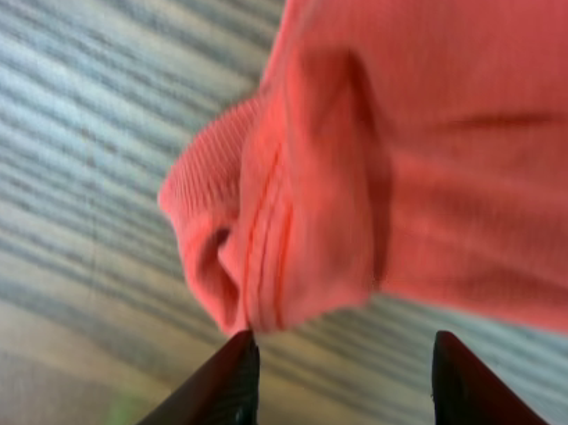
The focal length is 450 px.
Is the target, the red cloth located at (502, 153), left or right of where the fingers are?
Right
